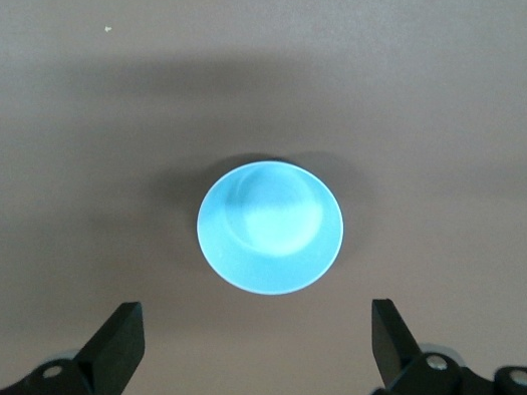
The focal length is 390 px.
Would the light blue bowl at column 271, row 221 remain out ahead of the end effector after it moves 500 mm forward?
nope
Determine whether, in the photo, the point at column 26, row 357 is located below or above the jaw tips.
below
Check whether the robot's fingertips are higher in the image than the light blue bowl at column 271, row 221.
nope
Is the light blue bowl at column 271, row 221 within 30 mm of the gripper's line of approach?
yep
